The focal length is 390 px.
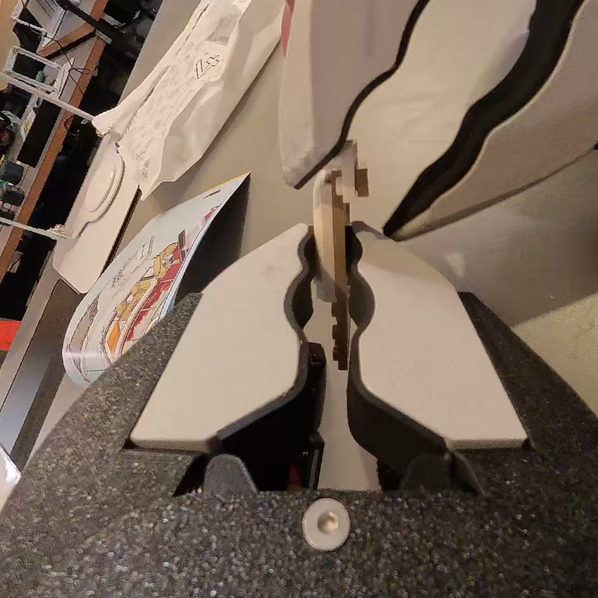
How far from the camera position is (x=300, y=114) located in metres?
0.089

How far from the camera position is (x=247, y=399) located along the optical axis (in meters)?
0.073

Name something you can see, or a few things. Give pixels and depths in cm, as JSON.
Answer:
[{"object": "thin tan-and-brown brick assembly", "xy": [335, 245], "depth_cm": 11.3}, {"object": "open instruction booklet", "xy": [135, 281], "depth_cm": 27.4}, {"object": "printed paper bag", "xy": [191, 74], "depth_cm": 38.0}]

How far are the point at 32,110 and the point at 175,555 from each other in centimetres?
214.8

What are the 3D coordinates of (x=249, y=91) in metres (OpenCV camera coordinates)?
(-0.040, -0.177, 0.317)

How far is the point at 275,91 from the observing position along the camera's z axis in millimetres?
292

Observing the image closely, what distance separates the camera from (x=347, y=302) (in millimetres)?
122

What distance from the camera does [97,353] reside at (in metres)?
0.270

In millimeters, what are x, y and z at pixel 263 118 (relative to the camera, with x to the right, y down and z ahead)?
(-26, -142, 294)

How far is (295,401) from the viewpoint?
0.240 feet

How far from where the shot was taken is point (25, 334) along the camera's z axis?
1.733ft

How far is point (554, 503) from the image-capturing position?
0.184 feet
